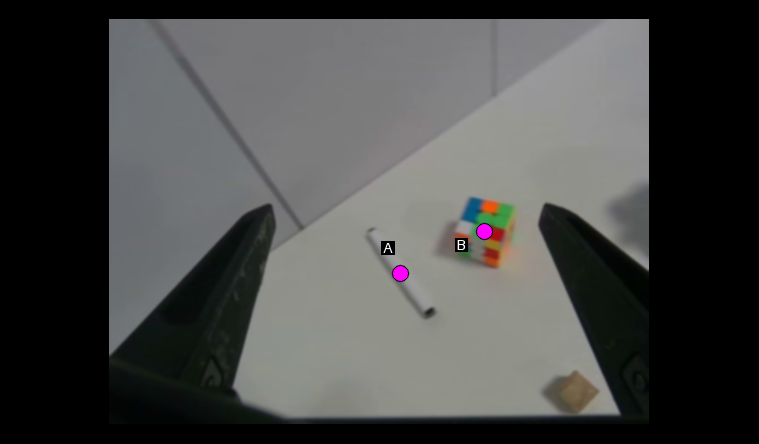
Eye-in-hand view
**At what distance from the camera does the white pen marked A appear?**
18.5 inches

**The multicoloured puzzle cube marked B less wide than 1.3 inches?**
nope

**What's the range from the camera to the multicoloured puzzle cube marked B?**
16.2 inches

